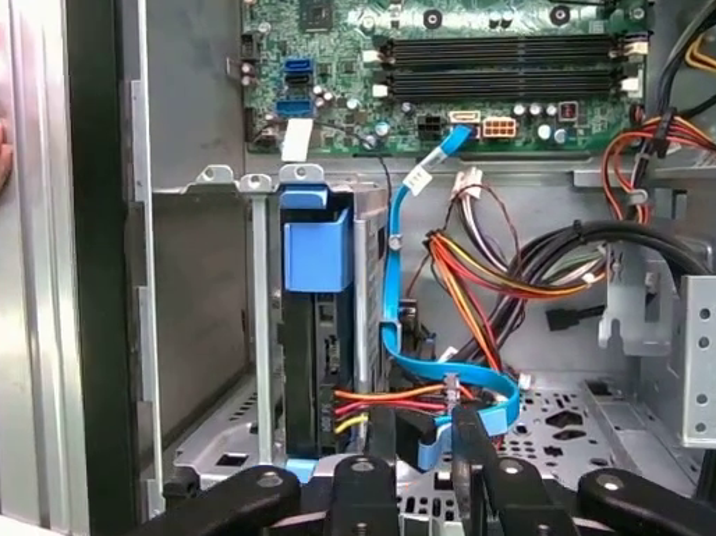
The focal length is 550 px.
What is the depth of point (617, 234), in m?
0.275
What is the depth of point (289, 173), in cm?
20.3
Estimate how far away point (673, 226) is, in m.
0.281
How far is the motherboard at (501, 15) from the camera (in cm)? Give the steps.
Real size ≈ 24.1 cm
Edge pixels: (243, 15), (648, 15)
Apparent size = 648 - 243 = 405 px
Depth = focal length * real size / apparent size = 550 * 24.1 / 405 = 32.7 cm
